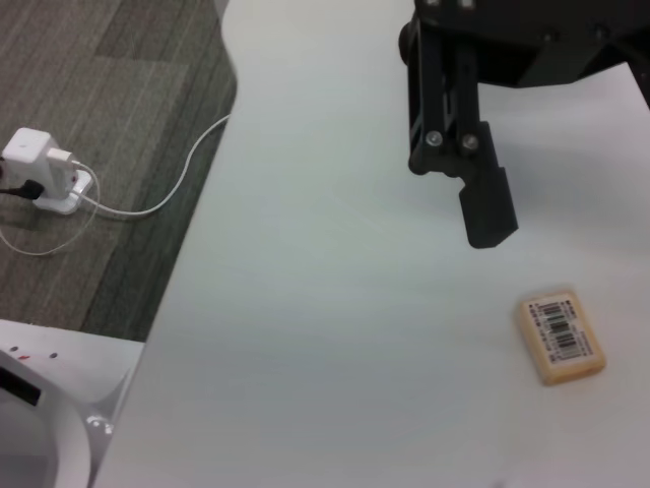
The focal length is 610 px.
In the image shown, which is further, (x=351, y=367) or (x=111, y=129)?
(x=111, y=129)

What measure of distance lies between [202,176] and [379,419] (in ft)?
3.67

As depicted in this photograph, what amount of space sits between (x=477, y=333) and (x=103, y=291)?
1.05 m

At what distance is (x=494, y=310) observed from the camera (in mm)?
249

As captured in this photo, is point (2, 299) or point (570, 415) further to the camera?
point (2, 299)

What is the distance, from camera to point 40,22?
1.58m

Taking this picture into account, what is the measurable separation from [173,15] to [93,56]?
21.9 centimetres

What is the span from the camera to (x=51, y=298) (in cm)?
117.7

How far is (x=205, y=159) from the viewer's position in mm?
1314

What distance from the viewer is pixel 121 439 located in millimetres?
236

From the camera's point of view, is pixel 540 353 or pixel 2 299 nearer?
pixel 540 353

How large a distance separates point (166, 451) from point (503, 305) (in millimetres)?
143

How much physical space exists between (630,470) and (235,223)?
0.603 ft

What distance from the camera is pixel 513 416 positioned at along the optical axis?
8.97 inches

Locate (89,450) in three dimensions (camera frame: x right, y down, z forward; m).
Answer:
(-0.252, 0.214, 0.647)

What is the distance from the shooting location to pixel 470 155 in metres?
0.17

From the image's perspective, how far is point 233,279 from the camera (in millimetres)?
266

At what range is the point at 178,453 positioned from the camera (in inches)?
9.11

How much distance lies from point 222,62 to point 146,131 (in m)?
0.25

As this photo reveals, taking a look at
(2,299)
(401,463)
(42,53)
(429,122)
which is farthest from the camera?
(42,53)

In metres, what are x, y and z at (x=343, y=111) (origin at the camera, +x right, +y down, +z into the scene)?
(0.006, -0.067, 0.308)

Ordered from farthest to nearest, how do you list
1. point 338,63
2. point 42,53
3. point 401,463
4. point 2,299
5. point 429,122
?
1. point 42,53
2. point 2,299
3. point 338,63
4. point 401,463
5. point 429,122

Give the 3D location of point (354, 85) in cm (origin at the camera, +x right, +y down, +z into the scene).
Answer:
(1.2, -8.2, 31.5)
